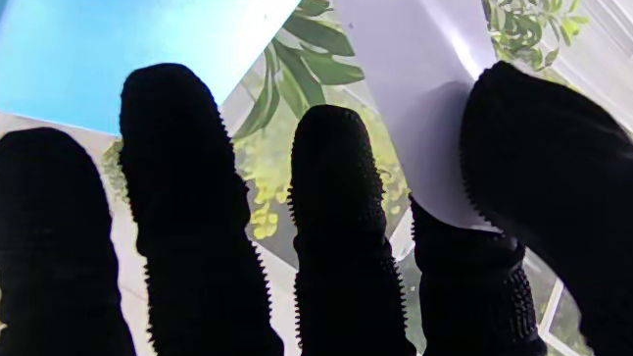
Give the depth of the spot at pixel (3, 259) relative to the camera. Use millimetres. 90 millimetres
From where this photo was taken, how far away is the spot at pixel (476, 57)? Use millimetres. 96 millimetres
Depth to the spot at pixel (189, 227), please. Use millimetres. 93 millimetres
Along the viewing direction, how far away is the spot at pixel (588, 151)? Use millimetres. 62 millimetres
Would you say the spot at pixel (320, 149) lies more than 190 millimetres from where the camera is? (Y/N) N
Estimate how far from the lens the spot at pixel (257, 210) is. Use millimetres. 467 millimetres
Estimate the camera's range to the spot at pixel (533, 217). Use millimetres. 66 millimetres
